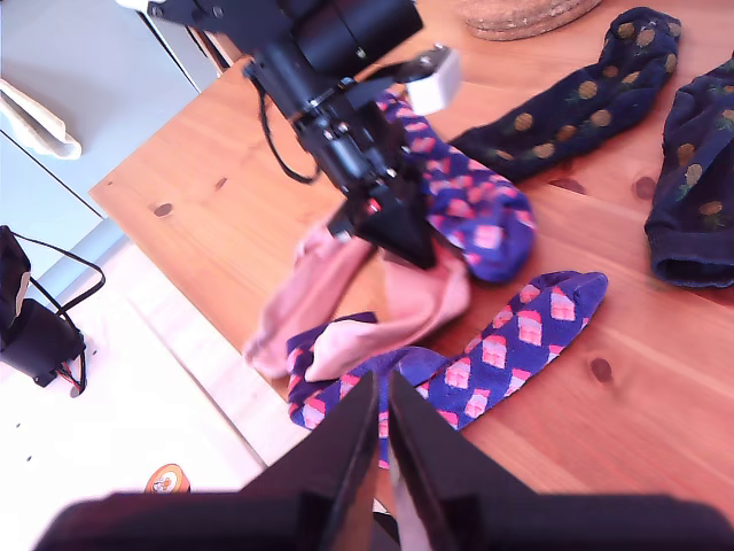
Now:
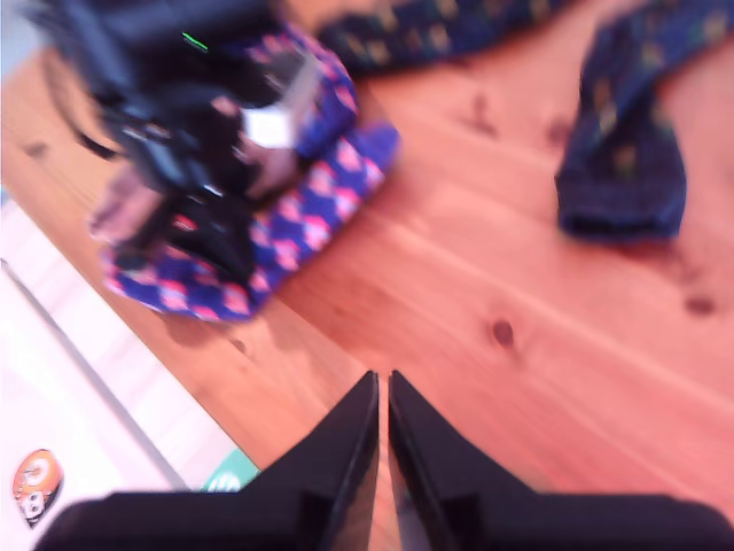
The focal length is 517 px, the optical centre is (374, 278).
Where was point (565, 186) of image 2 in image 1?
[655, 233]
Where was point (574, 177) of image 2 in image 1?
[662, 225]
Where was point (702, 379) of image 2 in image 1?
out of view
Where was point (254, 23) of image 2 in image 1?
moved
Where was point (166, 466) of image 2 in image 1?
hidden
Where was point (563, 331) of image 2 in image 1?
[661, 368]
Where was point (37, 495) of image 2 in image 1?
hidden
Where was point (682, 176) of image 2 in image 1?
out of view
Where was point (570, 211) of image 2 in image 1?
[663, 257]
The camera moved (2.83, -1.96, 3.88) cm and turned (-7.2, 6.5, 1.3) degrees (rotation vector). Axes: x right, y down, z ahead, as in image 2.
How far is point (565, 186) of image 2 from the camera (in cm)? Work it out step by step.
Match in image 1: (655, 233)
Lens distortion: small
Without the rotation = (655, 233) rotated by (7.2, -6.5, -1.3) degrees = (586, 165)
Shift in x = 586 − 565 = 21 px
Pixels from centre = 586 − 374 = 212 px
Depth = (focal length × move right − pixels from centre × move ahead) / shift = (517 × 2.83 − 212 × 3.88) / 21 = (1463.11 − 822.56) / 21 = 640.55 / 21 = 30.5 cm
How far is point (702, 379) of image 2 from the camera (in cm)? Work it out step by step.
Match in image 1: out of view, so can't triangulate
Estimated depth ≈ 25.8 cm
